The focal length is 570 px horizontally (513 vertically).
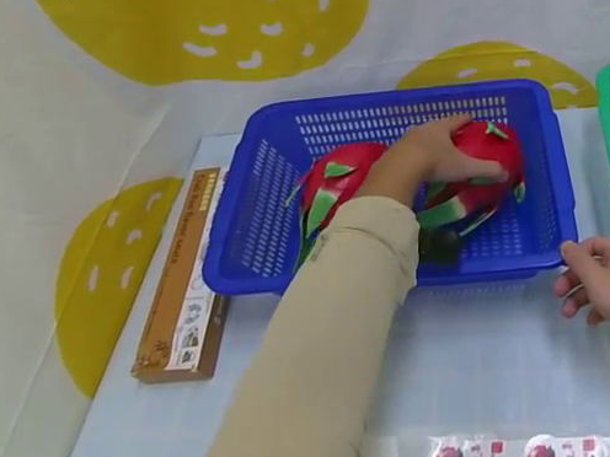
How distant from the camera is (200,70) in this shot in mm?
754

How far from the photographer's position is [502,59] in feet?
2.11

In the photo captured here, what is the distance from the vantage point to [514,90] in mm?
604

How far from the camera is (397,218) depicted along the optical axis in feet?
1.37

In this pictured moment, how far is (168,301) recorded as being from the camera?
676 millimetres

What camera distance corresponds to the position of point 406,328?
0.60 metres

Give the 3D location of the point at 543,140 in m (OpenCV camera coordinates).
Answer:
(0.243, -0.099, 0.551)

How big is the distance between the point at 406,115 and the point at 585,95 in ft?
0.77

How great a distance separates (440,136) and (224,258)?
0.790ft

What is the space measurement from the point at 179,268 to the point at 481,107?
38.5 centimetres

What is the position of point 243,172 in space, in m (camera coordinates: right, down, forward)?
(-0.062, -0.067, 0.645)

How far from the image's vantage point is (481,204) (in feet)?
1.84

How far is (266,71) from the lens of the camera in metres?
0.74

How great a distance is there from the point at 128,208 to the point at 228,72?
0.702ft

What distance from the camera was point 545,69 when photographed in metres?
0.64

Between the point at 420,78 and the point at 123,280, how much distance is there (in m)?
0.42

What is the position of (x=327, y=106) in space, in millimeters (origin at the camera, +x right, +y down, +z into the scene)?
(24, -160, 685)
